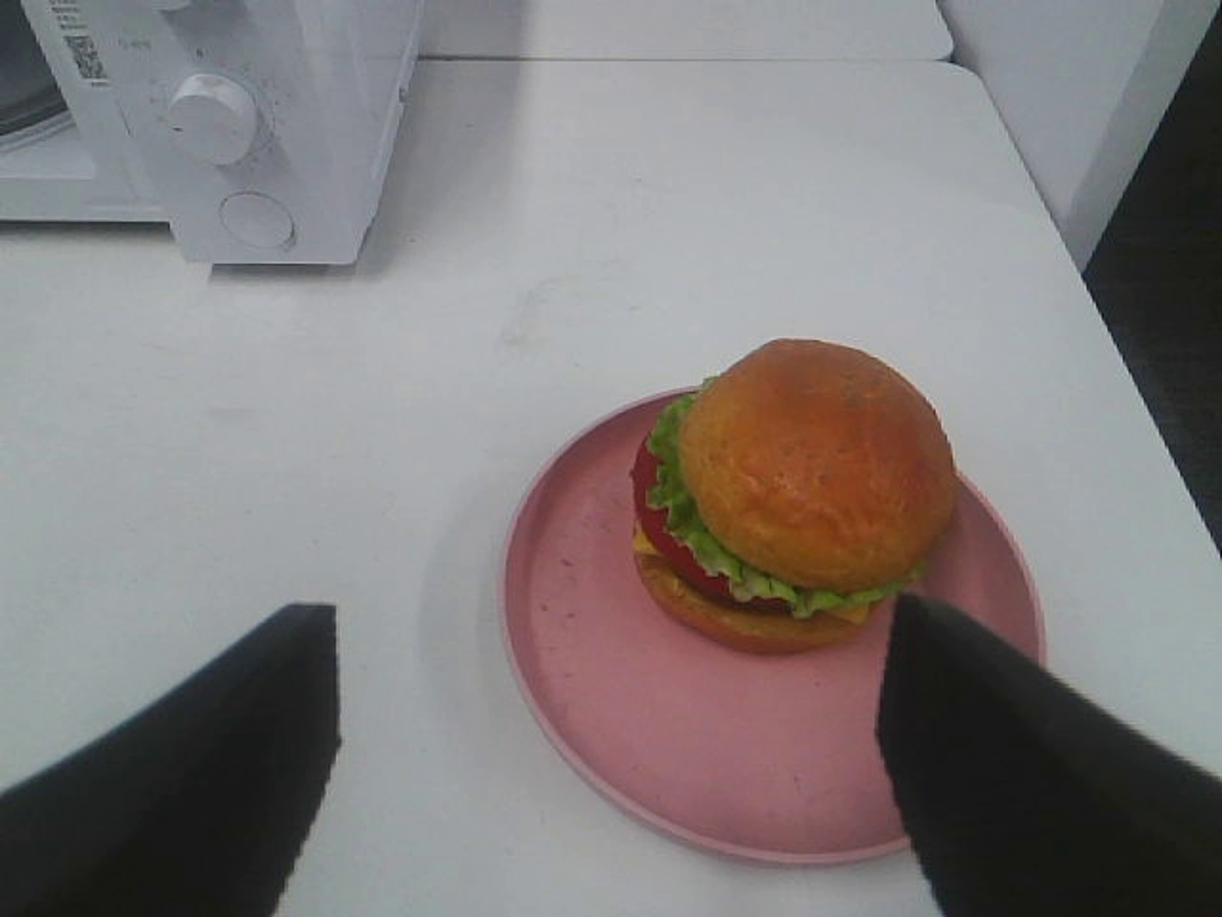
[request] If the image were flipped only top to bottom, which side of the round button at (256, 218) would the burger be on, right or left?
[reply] Right.
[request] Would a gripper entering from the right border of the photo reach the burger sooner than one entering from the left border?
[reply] Yes.
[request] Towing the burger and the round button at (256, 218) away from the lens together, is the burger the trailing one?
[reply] Yes.
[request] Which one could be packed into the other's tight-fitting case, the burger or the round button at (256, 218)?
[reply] The round button.
